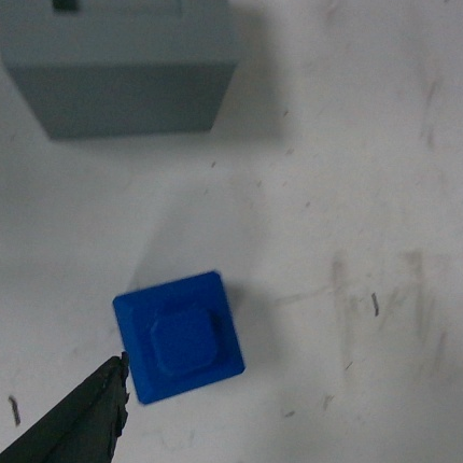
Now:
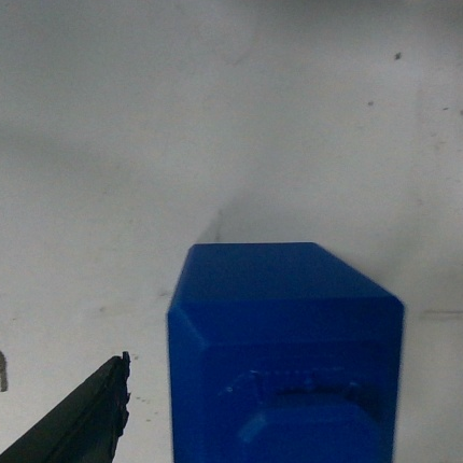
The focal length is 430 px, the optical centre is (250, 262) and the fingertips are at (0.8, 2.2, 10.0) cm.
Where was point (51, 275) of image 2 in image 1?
[37, 338]
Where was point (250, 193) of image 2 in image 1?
[148, 259]
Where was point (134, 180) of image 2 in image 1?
[78, 268]
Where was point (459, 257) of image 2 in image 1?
[286, 262]
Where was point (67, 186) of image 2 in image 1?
[36, 285]
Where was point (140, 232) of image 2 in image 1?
[89, 297]
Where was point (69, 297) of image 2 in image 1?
[52, 349]
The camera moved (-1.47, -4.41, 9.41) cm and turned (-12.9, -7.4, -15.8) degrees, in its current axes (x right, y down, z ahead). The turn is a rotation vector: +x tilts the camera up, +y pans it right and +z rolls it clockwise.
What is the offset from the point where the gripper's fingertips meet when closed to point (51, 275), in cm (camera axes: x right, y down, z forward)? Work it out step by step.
In image 1: (37, 338)
Lens distortion: small
Corrected for the turn = (37, 338) rotated by (12.9, 7.4, 15.8) degrees = (103, 190)
Parallax in y = 190 − 275 = -85 px
Pixels from centre = 190 − 262 = -72 px
Depth = (focal length × move down − pixels from centre × move ahead) / parallax = (430 × (-4.41) − (-72) × 9.41) / (-85) = (-1896.3 − (-677.52)) / (-85) = -1218.78 / (-85) = 14.3 cm
Right of the camera = (x − centre x) × depth / focal length = (51 − 250) × 14.3 / 430 = -6.6 cm
Down from the camera = (y − centre y) × depth / focal length = (275 − 262) × 14.3 / 430 = 0.4 cm
Offset = (right, down, depth) − fingertips = (-6.6, 0.4, 14.3) − (0.8, 2.2, 10.0) = (-7.4, -1.8, 4.3) cm
Between the fingers? no
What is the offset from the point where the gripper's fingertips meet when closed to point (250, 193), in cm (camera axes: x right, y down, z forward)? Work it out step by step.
In image 1: (148, 259)
Lens distortion: small
Corrected for the turn = (148, 259) rotated by (12.9, 7.4, 15.8) degrees = (220, 142)
Parallax in y = 142 − 193 = -51 px
Pixels from centre = 142 − 262 = -120 px
Depth = (focal length × move down − pixels from centre × move ahead) / parallax = (430 × (-4.41) − (-120) × 9.41) / (-51) = (-1896.3 − (-1129.2)) / (-51) = -767.1 / (-51) = 15.0 cm
Right of the camera = (x − centre x) × depth / focal length = (250 − 250) × 15.0 / 430 = 0.0 cm
Down from the camera = (y − centre y) × depth / focal length = (193 − 262) × 15.0 / 430 = -2.4 cm
Offset = (right, down, depth) − fingertips = (0.0, -2.4, 15.0) − (0.8, 2.2, 10.0) = (-0.8, -4.6, 5.0) cm
Between the fingers? no
